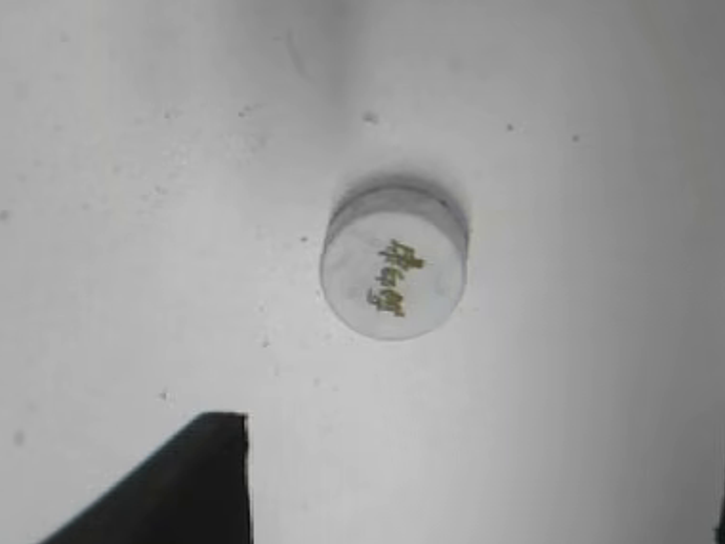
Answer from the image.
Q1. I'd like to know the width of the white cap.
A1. roughly 28mm

